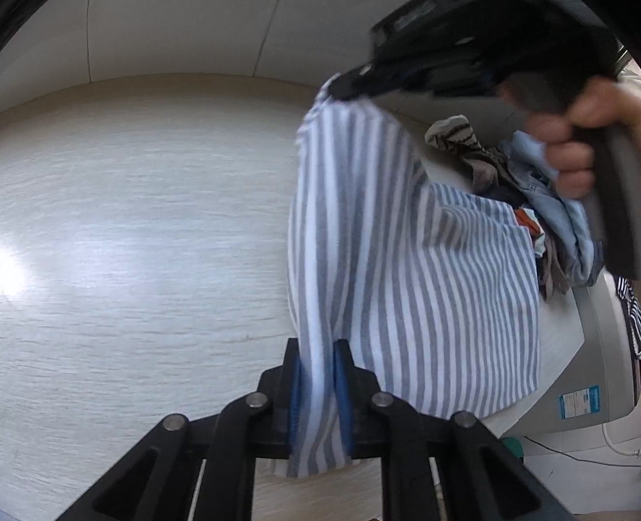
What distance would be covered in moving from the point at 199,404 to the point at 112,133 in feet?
0.693

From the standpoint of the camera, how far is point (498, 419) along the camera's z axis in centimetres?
17.2

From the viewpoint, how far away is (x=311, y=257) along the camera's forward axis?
126 millimetres

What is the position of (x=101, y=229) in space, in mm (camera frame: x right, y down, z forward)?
(-131, -22, 124)

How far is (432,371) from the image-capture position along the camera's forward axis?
0.497 ft

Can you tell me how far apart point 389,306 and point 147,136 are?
21.6 cm

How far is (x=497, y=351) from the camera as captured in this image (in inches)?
7.16

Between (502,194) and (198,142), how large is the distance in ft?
1.189

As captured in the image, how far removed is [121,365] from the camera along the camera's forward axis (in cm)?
10.3

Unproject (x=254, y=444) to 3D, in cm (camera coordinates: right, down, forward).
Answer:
(-1.9, 5.2, 6.3)

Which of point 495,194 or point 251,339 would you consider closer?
point 251,339

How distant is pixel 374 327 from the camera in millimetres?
151

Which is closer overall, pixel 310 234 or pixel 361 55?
pixel 310 234

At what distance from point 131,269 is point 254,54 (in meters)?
0.239

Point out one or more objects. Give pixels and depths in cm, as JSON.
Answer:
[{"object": "striped pants", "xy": [413, 278], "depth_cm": 16.9}, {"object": "pale bench", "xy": [128, 242], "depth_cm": 12.8}]

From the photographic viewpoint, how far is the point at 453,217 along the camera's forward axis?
0.192 meters

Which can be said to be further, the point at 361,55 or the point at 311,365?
the point at 361,55

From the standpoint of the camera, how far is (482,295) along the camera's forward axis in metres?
0.190
